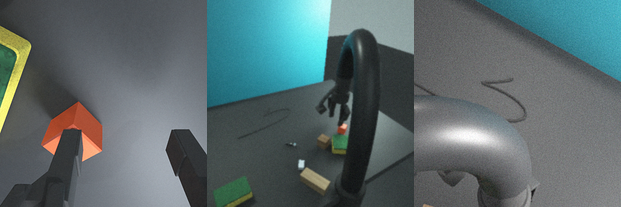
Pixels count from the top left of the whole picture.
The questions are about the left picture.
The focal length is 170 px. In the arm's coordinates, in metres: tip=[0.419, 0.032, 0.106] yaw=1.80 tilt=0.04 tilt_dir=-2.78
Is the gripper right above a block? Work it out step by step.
Block: at (74, 122)
Where the gripper would land: (121, 110)
Gap right in the picture ≈ -0.033 m
Gap up in the picture ≈ 0.009 m, ignoring height (the point only appears below the landing spot because of the viewpoint)
Picture right, in the arm's axes = (cos(yaw), sin(yaw)) = (cos(1.80), sin(1.80)) = (-0.227, 0.974)
Picture up, in the arm's axes = (-sin(yaw), cos(yaw)) = (-0.974, -0.227)
Move = gap right × picture right + gap up × picture up = -0.033 × (-0.227, 0.974) + 0.009 × (-0.974, -0.227) = (-0.001, -0.034) m
Target = tip + move = (0.419, 0.032) + (-0.001, -0.034) = (0.418, -0.002) m
Length of the move = √((-0.001)² + (-0.034)²) = 0.034 m
Lined up (within 0.02 m)? 0.034 ≥ 0.02, so no
